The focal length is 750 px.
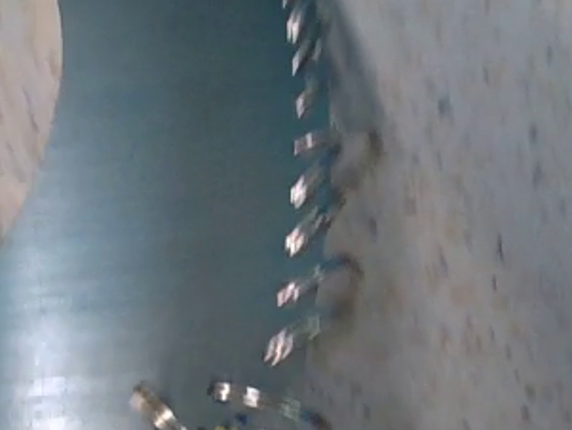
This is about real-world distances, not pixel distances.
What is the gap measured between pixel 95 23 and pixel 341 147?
0.221 feet

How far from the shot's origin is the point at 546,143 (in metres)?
0.211

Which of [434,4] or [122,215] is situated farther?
[434,4]

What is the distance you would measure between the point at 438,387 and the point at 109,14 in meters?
0.122

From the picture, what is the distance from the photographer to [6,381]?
0.153 meters

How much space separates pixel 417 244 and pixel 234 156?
0.172 ft

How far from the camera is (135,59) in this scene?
0.181 metres

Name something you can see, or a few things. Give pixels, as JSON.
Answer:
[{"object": "keyring", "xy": [152, 214]}]

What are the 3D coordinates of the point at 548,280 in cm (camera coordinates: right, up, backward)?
(6.8, -1.8, -20.1)

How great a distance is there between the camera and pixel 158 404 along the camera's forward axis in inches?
6.25

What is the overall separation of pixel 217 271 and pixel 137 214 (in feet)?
0.074

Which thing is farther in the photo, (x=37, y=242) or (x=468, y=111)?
(x=468, y=111)

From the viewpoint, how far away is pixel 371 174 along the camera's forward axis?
7.68 inches

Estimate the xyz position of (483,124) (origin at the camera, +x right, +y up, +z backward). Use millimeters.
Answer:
(52, 23, -207)

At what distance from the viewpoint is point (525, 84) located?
0.213 meters

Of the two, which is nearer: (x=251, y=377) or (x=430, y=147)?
(x=251, y=377)

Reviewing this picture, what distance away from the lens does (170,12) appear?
18.5 centimetres

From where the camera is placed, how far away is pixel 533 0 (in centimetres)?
22.0
